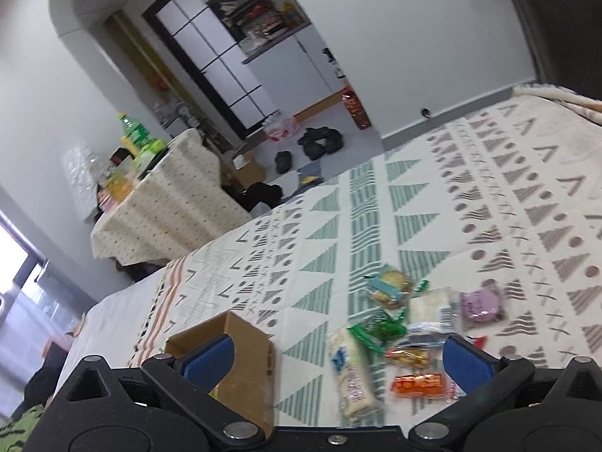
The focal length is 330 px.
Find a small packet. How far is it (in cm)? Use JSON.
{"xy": [377, 330], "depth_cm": 35.6}
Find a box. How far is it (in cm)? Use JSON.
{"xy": [246, 391], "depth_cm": 35.1}
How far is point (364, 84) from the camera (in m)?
1.42
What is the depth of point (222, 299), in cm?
64.3
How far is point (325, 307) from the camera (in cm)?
46.6
